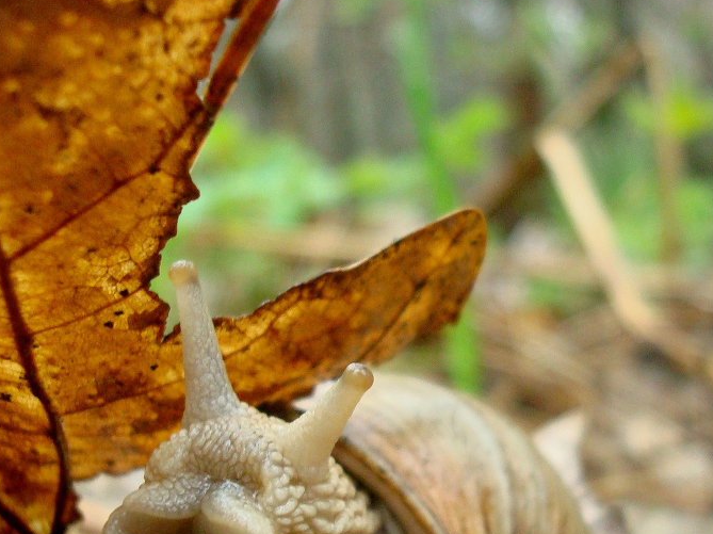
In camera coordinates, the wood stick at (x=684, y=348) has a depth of 29.0 cm.
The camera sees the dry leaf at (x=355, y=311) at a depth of 13.4 cm.
